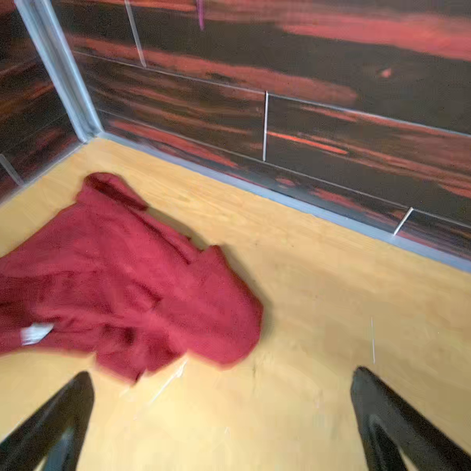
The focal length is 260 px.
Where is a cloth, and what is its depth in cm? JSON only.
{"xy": [112, 285], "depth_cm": 34.0}
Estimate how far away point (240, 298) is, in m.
0.31
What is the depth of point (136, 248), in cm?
36.9
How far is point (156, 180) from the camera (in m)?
0.50
